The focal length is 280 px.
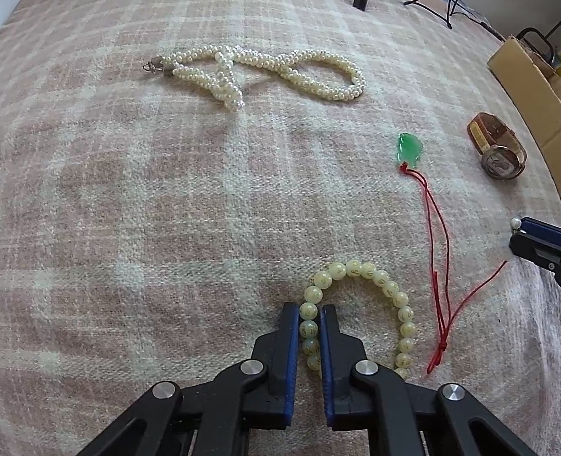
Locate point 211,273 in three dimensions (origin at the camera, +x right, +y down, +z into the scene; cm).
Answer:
(-2.8, 1.8, 11.2)

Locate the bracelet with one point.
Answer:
(368, 307)

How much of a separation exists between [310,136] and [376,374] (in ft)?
0.397

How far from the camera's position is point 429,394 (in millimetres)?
60

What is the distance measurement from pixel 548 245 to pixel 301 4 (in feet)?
0.951

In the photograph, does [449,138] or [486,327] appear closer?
[486,327]

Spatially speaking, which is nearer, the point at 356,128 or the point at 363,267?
the point at 363,267

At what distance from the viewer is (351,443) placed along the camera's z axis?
9.7cm

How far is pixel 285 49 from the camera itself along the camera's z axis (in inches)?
6.84

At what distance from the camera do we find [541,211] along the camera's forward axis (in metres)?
0.177

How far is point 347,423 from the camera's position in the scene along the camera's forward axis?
0.058m

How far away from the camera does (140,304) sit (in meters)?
0.102

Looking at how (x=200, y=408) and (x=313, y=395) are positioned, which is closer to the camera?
(x=200, y=408)

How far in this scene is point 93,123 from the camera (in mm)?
125

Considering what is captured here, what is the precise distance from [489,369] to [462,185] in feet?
0.396

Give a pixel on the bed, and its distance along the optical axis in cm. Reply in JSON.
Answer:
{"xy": [122, 204], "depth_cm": 11.4}

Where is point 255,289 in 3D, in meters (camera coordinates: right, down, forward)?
(-0.010, 0.025, 0.114)

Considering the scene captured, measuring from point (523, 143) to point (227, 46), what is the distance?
0.973 ft

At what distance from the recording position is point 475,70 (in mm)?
245
